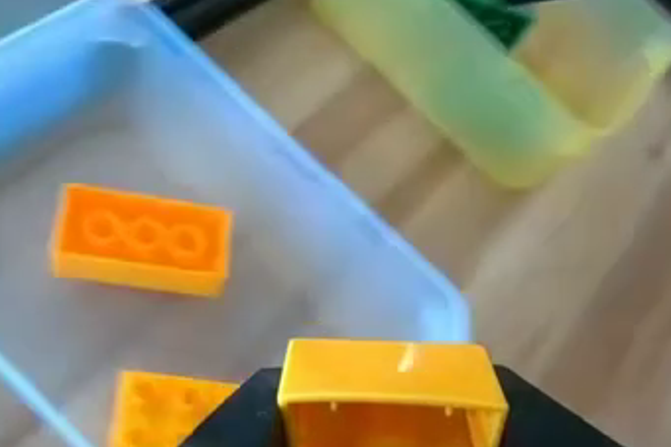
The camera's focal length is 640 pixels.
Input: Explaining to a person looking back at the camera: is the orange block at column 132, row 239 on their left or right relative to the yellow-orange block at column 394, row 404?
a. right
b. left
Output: a
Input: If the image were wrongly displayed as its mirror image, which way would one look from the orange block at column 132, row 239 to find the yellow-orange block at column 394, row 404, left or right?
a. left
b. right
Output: a
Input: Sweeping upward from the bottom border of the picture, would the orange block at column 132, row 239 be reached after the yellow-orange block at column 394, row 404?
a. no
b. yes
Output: b
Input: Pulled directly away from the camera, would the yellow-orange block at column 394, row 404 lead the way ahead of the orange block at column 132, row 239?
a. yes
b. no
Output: b
